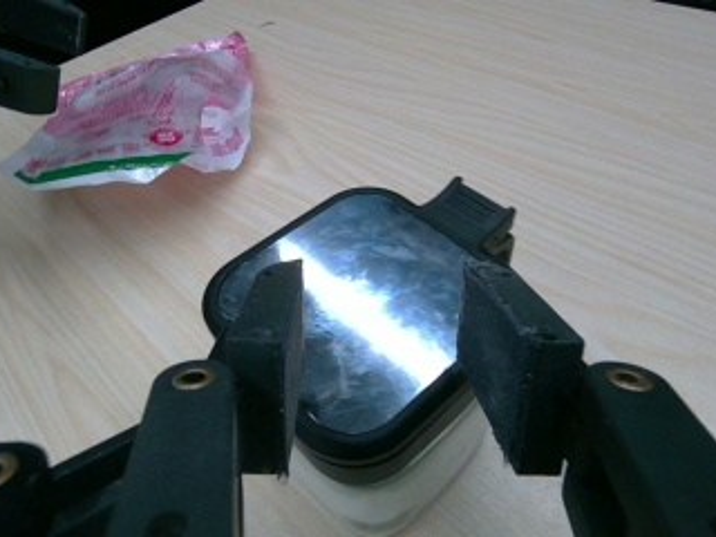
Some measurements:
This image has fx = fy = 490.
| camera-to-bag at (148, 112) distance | 31.9 cm |
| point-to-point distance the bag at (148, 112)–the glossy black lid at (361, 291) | 25.8 cm |
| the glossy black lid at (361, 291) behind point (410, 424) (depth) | 2.3 cm |
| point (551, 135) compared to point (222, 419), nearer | point (222, 419) |
